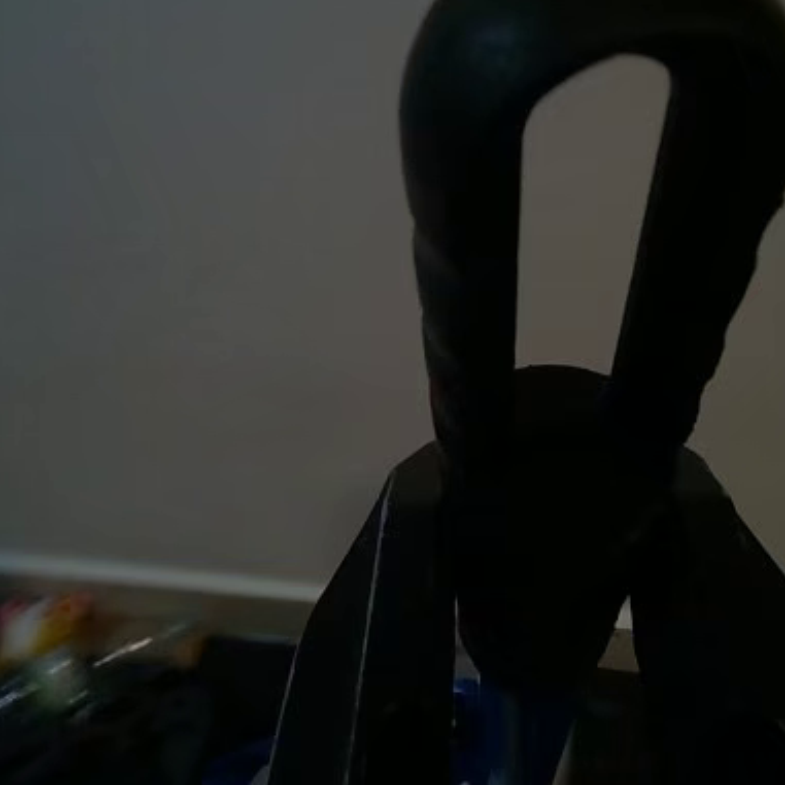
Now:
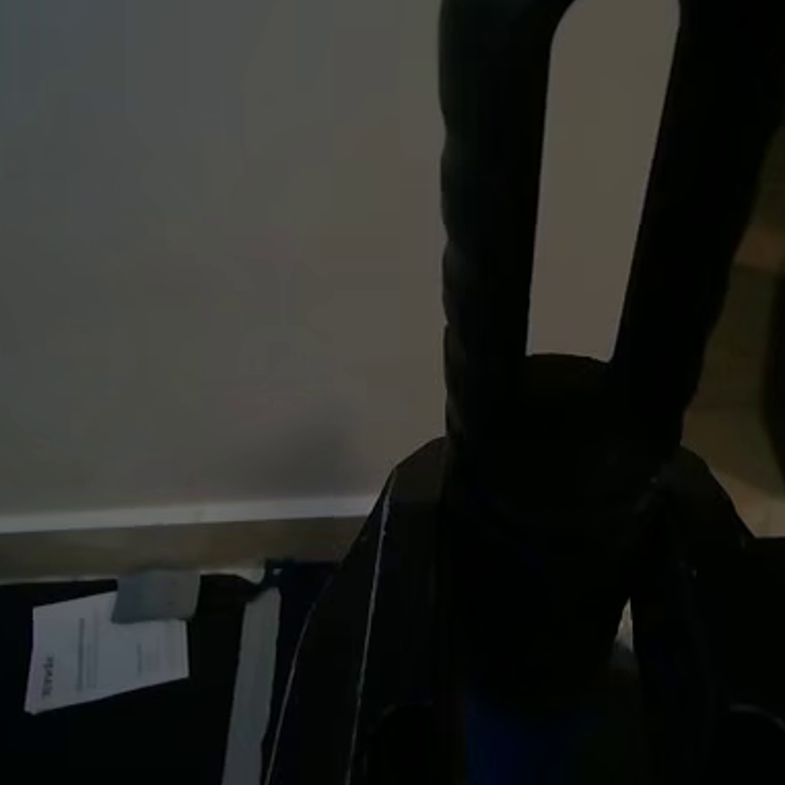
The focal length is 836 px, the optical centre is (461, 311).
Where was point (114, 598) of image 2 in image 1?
hidden
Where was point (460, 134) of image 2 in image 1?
on the gripper
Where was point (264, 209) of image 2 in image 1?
hidden
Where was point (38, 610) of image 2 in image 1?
hidden
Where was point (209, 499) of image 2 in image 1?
hidden
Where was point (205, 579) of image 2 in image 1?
hidden
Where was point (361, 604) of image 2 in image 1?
on the gripper
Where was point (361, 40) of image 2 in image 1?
out of view
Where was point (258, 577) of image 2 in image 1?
hidden
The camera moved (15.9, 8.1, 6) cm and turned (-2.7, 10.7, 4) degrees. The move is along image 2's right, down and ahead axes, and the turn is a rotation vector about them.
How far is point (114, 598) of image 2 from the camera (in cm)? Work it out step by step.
Match in image 1: hidden, so can't triangulate
Depth by eye ≈ 78.5 cm
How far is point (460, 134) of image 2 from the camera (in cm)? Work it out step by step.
Match in image 1: it moves with the camera, so can't triangulate
Depth by eye ≈ 6.2 cm
